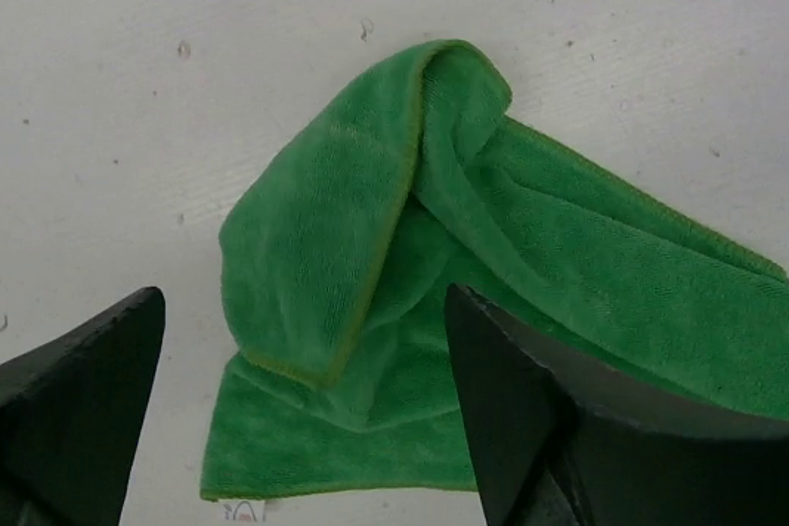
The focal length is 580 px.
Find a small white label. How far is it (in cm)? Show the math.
Position in the image: (237, 510)
Opposite edges: (223, 511), (263, 511)
Apparent span = 263 - 223 = 40 px
Physical span ≈ 2.1 cm
Distance from the camera = focal length × physical span / apparent span = 580 × 2.1 / 40 = 30.4 cm
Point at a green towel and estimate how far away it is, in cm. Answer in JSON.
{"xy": [411, 191], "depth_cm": 23.9}
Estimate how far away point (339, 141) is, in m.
0.225
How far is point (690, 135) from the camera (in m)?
0.235
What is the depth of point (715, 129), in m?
0.233
